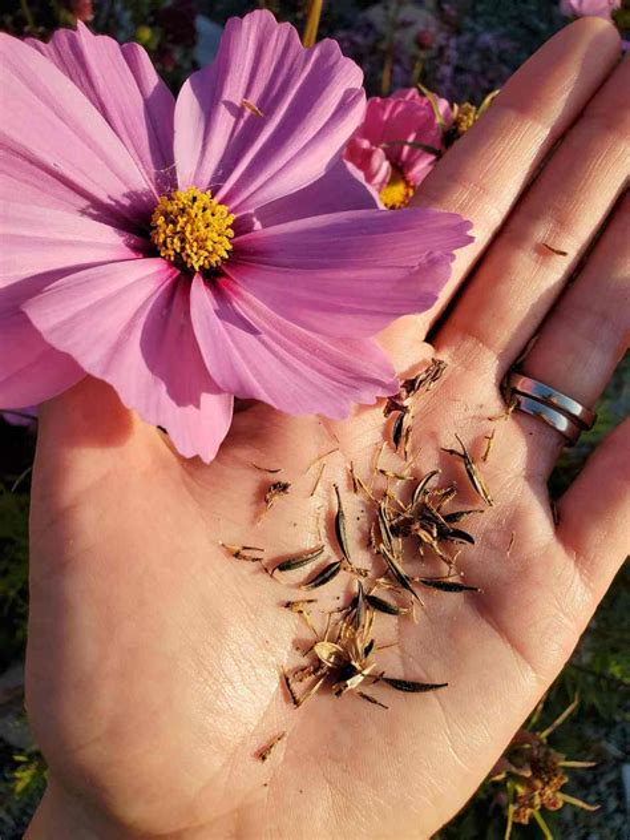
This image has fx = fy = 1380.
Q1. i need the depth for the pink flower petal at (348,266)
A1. 0.253 meters from the camera.

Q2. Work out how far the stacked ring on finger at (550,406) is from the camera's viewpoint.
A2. Somewhere near 0.287 meters.

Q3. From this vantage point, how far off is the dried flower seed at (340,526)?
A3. Roughly 0.269 meters from the viewpoint.

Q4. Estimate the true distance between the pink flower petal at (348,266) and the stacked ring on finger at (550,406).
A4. About 0.060 meters.

